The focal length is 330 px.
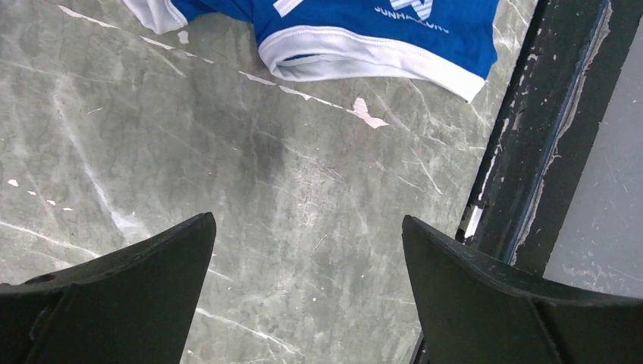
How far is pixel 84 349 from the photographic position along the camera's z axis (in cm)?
6.9

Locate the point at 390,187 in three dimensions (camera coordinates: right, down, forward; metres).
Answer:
(0.057, 0.003, 0.266)

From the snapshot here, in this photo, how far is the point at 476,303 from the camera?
0.257ft

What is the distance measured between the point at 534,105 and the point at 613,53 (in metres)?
0.10

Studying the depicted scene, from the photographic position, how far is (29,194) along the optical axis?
18.9cm

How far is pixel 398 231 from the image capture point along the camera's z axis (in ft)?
0.91

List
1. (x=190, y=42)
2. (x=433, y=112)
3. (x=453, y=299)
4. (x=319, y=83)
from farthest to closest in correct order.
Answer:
(x=433, y=112), (x=319, y=83), (x=190, y=42), (x=453, y=299)

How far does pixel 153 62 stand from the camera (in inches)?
7.69

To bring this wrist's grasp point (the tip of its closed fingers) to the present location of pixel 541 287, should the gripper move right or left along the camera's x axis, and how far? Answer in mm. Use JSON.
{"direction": "right", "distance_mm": 54}

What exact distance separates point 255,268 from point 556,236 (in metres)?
0.31

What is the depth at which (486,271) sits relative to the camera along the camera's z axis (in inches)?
3.29

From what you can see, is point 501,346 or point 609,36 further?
point 609,36

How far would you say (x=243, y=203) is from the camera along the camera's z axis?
0.23 m

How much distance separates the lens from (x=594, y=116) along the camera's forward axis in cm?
31.8

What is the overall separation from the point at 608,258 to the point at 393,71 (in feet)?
1.15

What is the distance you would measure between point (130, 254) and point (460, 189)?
26.6 cm

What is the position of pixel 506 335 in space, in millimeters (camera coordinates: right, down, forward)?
(38, 31, 66)

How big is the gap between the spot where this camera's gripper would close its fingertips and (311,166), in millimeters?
96

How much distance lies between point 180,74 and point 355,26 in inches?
4.66

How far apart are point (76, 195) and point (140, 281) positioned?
147 mm

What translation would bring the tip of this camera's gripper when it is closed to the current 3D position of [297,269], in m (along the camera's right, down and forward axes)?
(-0.012, 0.049, 0.105)

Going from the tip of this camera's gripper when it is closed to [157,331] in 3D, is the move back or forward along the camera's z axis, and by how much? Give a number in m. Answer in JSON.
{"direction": "back", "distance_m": 0.051}

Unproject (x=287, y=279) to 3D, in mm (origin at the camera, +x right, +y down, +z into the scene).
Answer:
(-25, 74, 253)

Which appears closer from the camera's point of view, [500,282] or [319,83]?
[500,282]

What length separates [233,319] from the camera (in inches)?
9.66

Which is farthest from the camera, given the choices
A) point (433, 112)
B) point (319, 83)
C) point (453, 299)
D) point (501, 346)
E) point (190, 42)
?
point (433, 112)

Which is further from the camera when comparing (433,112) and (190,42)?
(433,112)
